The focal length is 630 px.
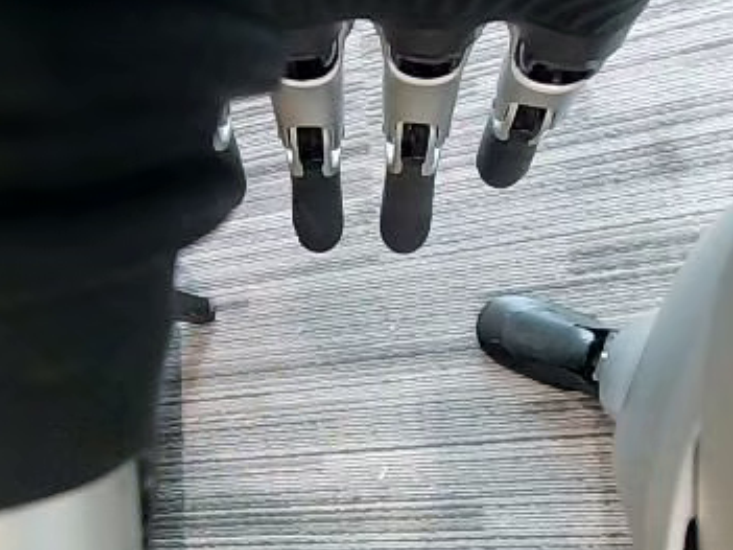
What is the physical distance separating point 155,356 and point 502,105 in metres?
0.11

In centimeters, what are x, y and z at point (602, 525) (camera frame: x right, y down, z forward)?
(19.3, 20.6, 52.2)

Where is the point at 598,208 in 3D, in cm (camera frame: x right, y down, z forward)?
(20.4, -5.9, 56.0)

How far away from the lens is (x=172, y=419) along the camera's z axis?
66.8 cm

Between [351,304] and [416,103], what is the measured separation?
50.1 cm

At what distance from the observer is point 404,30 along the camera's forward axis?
0.08m

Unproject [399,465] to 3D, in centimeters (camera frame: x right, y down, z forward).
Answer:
(3.0, 17.5, 58.3)

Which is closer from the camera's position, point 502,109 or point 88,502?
point 88,502

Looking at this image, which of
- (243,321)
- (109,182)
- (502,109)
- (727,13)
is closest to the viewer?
(109,182)

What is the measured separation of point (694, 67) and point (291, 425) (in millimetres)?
491

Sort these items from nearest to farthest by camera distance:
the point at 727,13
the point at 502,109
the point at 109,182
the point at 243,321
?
the point at 109,182, the point at 502,109, the point at 727,13, the point at 243,321

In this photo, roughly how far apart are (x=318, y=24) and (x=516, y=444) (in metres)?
0.53

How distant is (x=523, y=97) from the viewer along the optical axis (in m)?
0.13

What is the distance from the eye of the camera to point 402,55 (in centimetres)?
10.6

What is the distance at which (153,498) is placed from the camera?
66.1 centimetres

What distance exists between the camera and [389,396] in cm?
59.6

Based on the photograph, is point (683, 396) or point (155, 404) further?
point (683, 396)

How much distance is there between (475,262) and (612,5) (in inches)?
20.11

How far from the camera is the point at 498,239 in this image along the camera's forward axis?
0.58 meters

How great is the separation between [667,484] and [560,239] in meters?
0.42

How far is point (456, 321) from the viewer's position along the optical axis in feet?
1.92

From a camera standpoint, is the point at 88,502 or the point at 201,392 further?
the point at 201,392

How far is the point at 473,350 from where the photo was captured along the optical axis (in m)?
0.58
